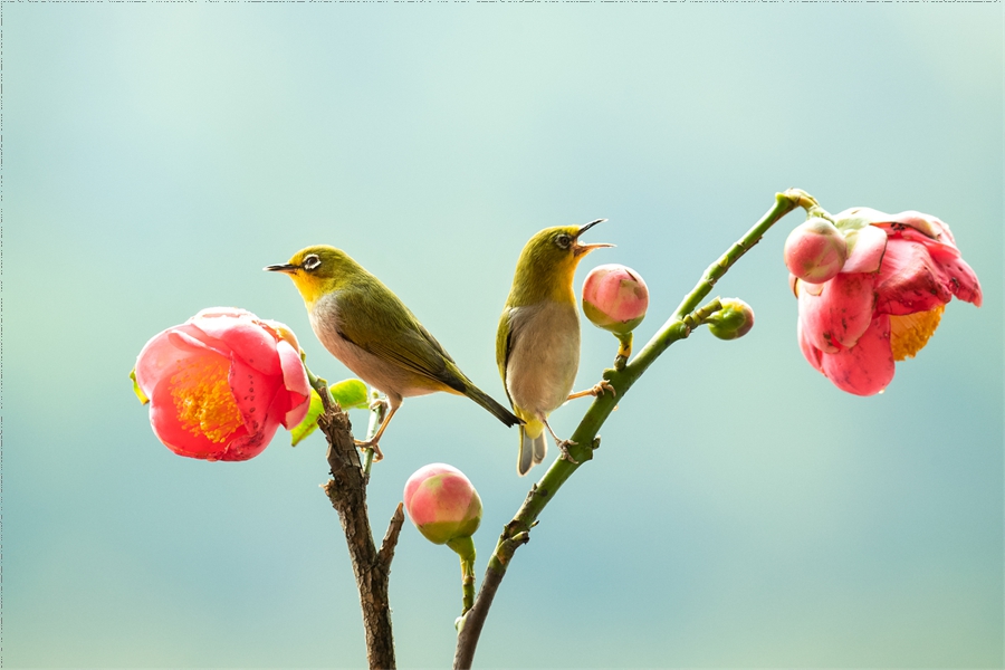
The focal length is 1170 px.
1. Camera distance of the pink flower at (880, 297)? Roughly is fine.
40 cm.
2. 100 cm — is the perched bird at (543, 335) closer than that to the camera? Write 1 for yes and 0 for no.
1
3. What is the depth value of the surface at (264, 381)? Roughly is fine.
38 cm.
4. Compute the depth of the surface at (383, 359) in camera coordinates. Roughly is fine.
47 cm.
5. Can you tell how far the surface at (877, 280) is from the camera? Roughly is fine.
40 cm.
6. i need the depth for the surface at (539, 363)
Roughly is fine.
47 cm.
